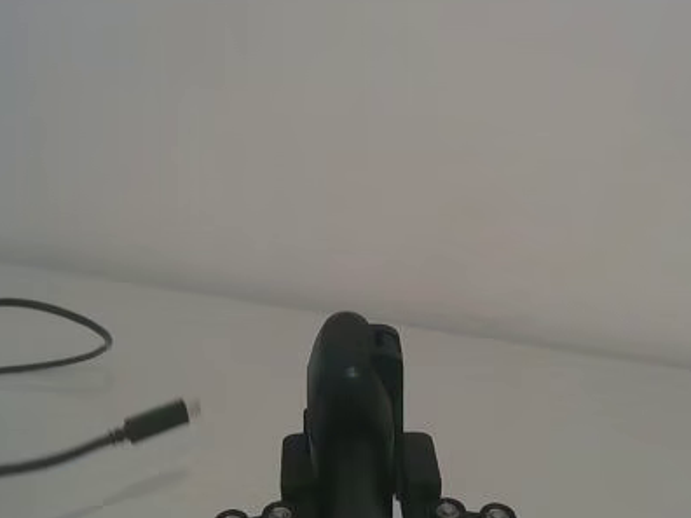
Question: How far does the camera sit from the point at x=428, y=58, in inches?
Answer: About 22.8 in

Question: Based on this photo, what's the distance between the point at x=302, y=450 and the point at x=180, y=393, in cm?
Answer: About 38.8 cm

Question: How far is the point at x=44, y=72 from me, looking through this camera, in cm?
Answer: About 68.3 cm

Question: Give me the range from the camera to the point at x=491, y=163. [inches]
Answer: About 23.6 in

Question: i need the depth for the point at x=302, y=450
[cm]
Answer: About 16.5 cm

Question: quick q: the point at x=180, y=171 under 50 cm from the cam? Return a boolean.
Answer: False

